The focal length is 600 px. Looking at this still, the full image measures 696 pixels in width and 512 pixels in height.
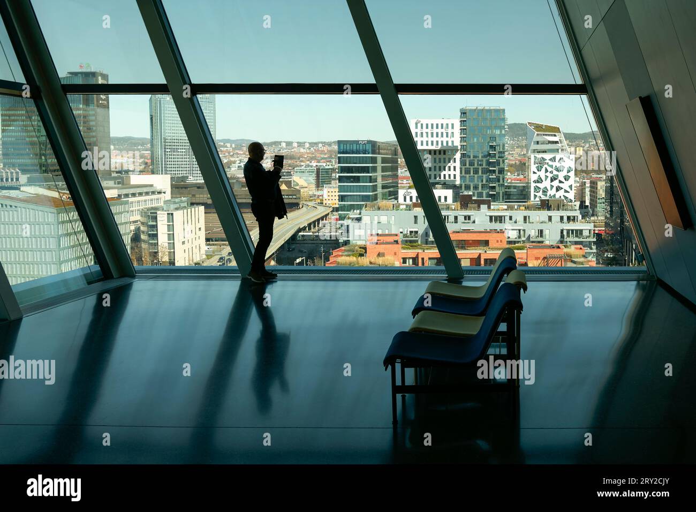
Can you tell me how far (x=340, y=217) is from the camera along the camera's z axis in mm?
8180

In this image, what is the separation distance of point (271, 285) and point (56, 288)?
255cm

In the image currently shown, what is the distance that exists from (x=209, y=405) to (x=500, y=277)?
240 centimetres

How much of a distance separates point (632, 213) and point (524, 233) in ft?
4.29

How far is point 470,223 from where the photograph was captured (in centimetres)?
794

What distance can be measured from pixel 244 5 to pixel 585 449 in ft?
22.1

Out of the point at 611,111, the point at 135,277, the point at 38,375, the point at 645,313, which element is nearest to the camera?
the point at 38,375

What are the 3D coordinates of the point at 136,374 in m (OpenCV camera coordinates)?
(-1.52, 0.85, 4.34)

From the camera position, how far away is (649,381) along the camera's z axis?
13.1 feet

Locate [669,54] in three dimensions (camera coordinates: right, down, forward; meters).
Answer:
(2.65, -1.66, 4.96)

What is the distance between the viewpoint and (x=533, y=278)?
7.70 m

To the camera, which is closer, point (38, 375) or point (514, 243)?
point (38, 375)

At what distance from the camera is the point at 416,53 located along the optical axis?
24.8 ft

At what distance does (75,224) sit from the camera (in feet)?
25.8

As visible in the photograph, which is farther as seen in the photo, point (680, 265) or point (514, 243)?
point (514, 243)

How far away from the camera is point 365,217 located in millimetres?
8141

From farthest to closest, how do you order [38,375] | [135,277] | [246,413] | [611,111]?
[135,277]
[611,111]
[38,375]
[246,413]

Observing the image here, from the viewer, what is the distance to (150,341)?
5223 millimetres

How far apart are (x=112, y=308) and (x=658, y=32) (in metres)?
5.89

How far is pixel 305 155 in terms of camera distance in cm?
807

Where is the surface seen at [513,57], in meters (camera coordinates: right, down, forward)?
(2.04, -2.46, 7.46)

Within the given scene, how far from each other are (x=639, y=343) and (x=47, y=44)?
25.1ft

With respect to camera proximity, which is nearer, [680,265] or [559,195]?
[680,265]
